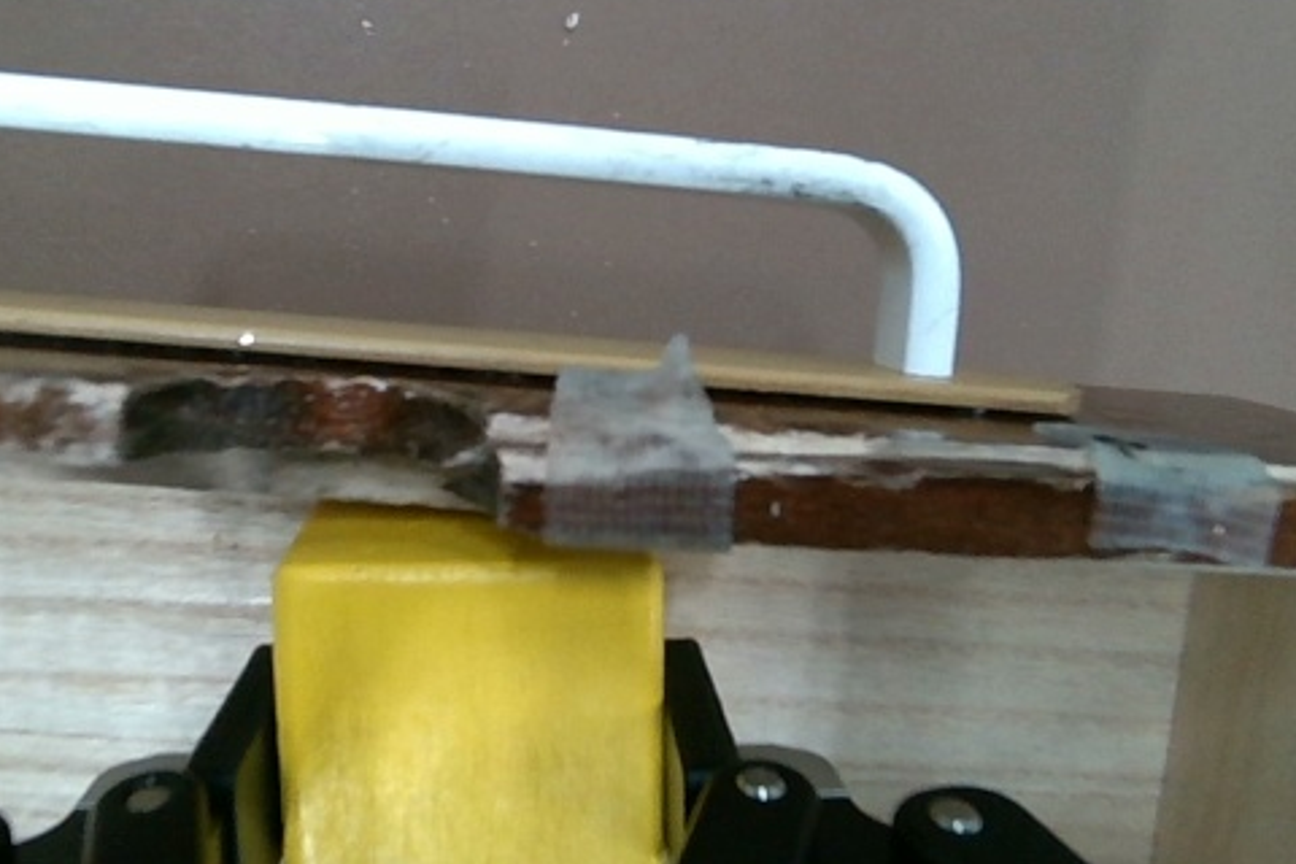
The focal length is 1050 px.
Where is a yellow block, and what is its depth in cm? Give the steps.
Location: (465, 724)
Edges: (276, 725), (661, 707)
Size in the image = √((661 - 276)² + (725 - 707)²) = 385 px
Real size ≈ 4.9 cm
Distance from the camera = focal length × real size / size in the image = 1050 × 4.9 / 385 = 13.4 cm
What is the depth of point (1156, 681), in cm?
18.5
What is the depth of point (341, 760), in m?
0.130
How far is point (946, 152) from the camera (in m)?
0.291
